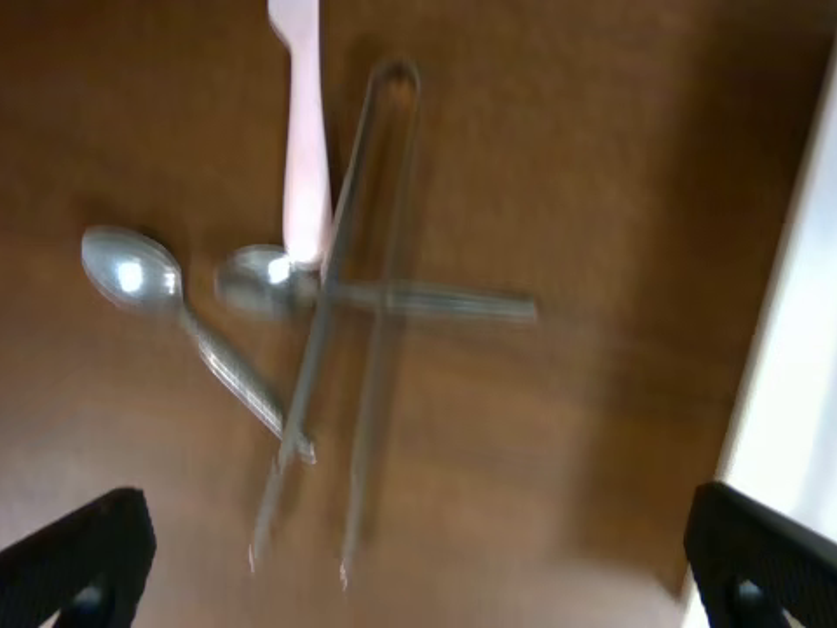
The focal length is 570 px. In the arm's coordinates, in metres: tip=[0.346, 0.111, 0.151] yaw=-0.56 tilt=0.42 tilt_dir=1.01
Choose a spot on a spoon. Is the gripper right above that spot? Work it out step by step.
Spoon: pixel (133, 271)
Spot straight below the gripper: (421, 377)
Error right in the picture ~ -0.120 m
Error up in the picture ~ 0.046 m
Picture right, in the arm's axes = (cos(yaw), sin(yaw)) = (cos(-0.56), sin(-0.56)) = (0.847, -0.531)
Picture up, in the arm's axes = (-sin(yaw), cos(yaw)) = (0.531, 0.847)
Move = error right * picture right + error up * picture up = -0.120 * (0.847, -0.531) + 0.046 * (0.531, 0.847) = (-0.077, 0.103) m
Goal = tip + move = (0.346, 0.111) + (-0.077, 0.103) = (0.269, 0.214) m
Distance to move = sqrt((-0.077)**2 + 0.103**2) = 0.129 m
Lined up (within 0.02 m)? 0.129 >= 0.02, so no
